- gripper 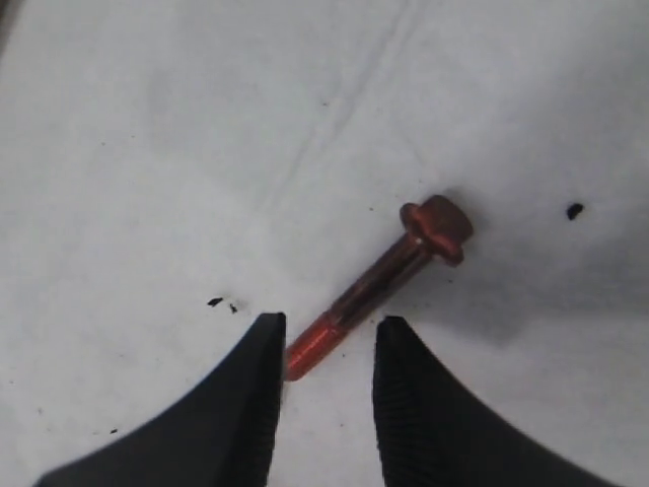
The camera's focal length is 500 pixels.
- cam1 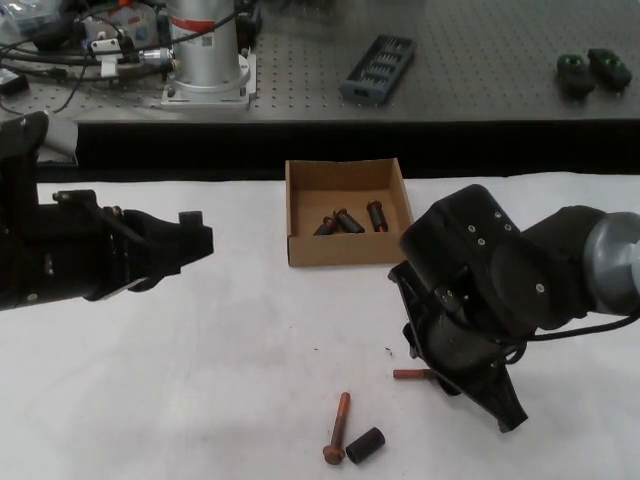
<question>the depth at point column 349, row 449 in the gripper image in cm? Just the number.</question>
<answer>15.8</answer>
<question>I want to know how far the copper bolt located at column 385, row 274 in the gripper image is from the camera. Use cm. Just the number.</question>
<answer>13.5</answer>
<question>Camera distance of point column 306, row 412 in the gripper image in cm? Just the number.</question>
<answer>16.2</answer>
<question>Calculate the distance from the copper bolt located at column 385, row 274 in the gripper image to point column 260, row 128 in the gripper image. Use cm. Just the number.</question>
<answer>6.1</answer>
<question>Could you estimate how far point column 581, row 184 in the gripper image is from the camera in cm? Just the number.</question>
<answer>12.5</answer>
